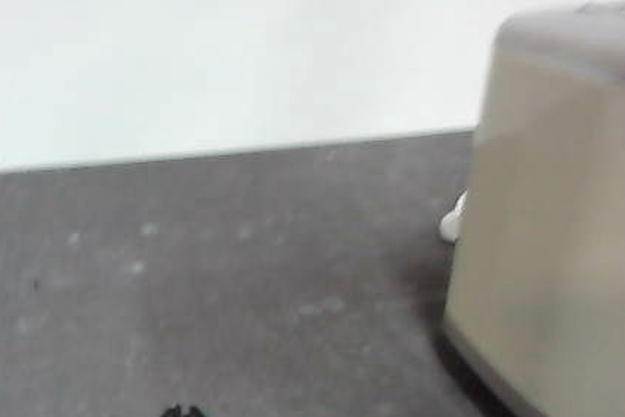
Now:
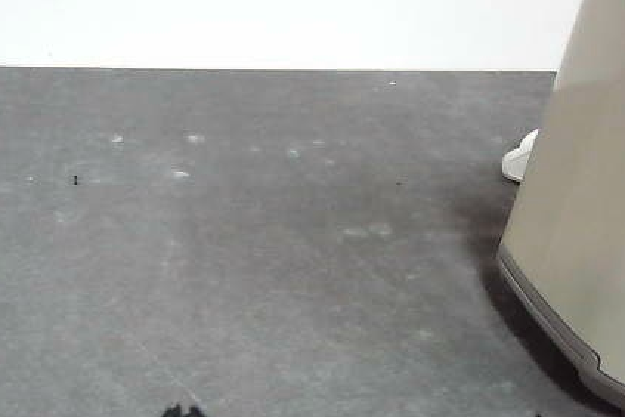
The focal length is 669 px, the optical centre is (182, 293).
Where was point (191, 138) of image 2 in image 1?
[145, 229]
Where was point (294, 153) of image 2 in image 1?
[245, 234]
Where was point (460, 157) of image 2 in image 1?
[401, 223]
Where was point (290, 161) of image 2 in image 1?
[242, 244]
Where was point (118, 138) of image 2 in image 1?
[75, 237]
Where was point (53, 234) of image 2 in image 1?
[17, 344]
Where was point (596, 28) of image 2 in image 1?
[497, 115]
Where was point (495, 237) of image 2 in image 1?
[441, 301]
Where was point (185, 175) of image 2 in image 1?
[142, 268]
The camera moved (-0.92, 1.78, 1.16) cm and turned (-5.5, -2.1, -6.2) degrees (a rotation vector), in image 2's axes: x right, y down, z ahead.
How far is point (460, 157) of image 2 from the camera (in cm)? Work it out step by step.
In image 1: (401, 223)
Lens distortion: small
Corrected for the turn = (401, 223) rotated by (5.5, 2.1, 6.2) degrees = (442, 182)
Parallax in y = 182 - 157 = 25 px
Pixels from centre = 182 - 293 = -111 px
Depth = (focal length × move down - pixels from centre × move ahead) / parallax = (669 × 1.78 - (-111) × 1.16) / 25 = (1190.82 - (-128.76)) / 25 = 1319.58 / 25 = 52.8 cm
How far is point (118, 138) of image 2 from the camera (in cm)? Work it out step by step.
In image 1: (75, 237)
Lens distortion: small
Corrected for the turn = (75, 237) rotated by (5.5, 2.1, 6.2) degrees = (109, 162)
Parallax in y = 162 - 138 = 24 px
Pixels from centre = 162 - 293 = -131 px
Depth = (focal length × move down - pixels from centre × move ahead) / parallax = (669 × 1.78 - (-131) × 1.16) / 24 = (1190.82 - (-151.96)) / 24 = 1342.78 / 24 = 55.9 cm
